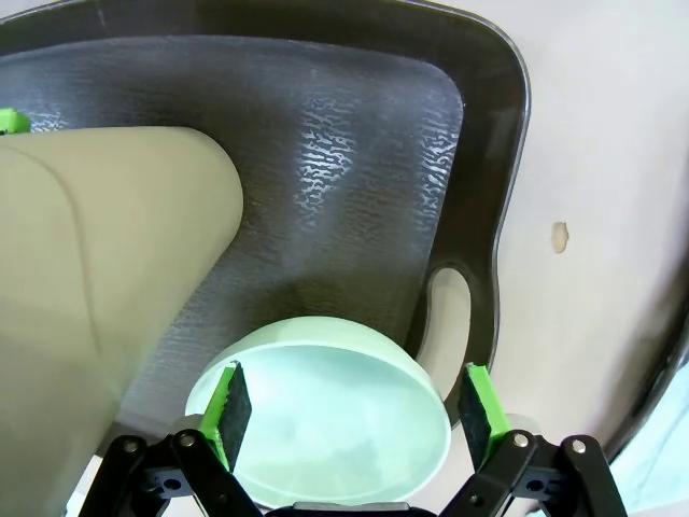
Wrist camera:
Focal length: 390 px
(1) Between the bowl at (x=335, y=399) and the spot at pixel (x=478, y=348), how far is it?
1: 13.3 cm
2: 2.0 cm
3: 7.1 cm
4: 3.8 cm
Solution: 3
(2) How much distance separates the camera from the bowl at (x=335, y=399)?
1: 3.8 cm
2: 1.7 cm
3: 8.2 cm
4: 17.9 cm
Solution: 4
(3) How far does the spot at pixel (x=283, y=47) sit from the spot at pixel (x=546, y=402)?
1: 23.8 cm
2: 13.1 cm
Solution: 1
